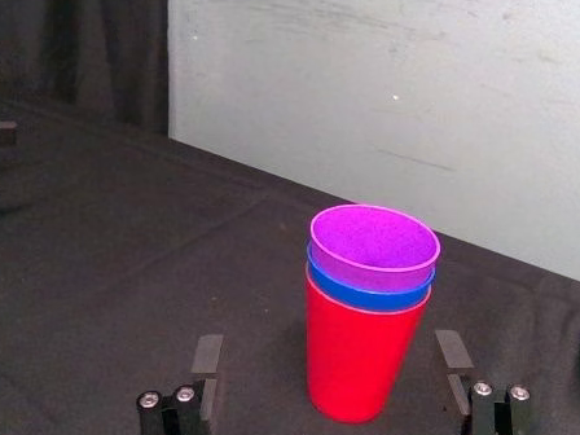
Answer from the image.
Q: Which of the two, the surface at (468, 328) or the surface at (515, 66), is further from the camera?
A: the surface at (515, 66)
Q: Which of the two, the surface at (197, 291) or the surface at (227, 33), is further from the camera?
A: the surface at (227, 33)
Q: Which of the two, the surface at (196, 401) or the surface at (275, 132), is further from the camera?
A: the surface at (275, 132)
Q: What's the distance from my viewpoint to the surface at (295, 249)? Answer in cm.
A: 43.4 centimetres
